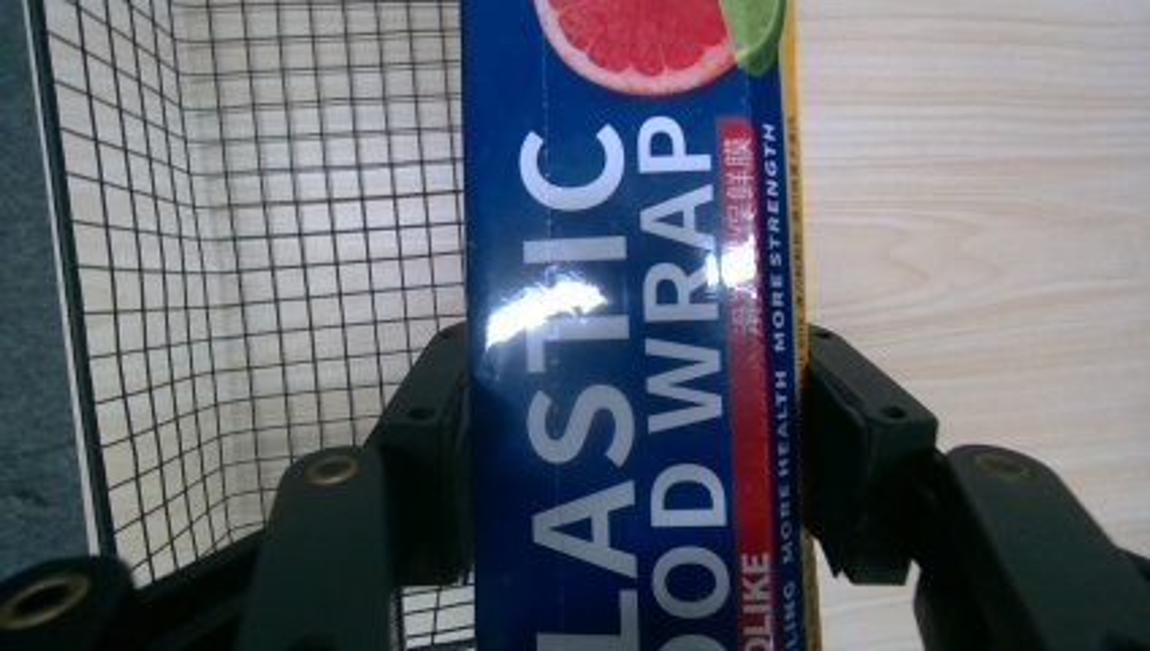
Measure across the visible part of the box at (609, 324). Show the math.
Physical size: about 4.2 cm
Opposite edges: (471, 329), (802, 319)
Size in pixels = sqrt((802 - 471)^2 + (329 - 319)^2) = 331 px
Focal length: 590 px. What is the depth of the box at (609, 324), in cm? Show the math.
Distance = focal length * physical size / size in pixels = 590 * 4.2 / 331 = 7.5 cm
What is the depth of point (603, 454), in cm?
7.3
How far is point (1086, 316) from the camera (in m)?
0.286
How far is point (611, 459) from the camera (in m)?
0.073
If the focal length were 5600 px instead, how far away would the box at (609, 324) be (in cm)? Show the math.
Distance = focal length * physical size / size in pixels = 5600 * 4.2 / 331 = 71.1 cm
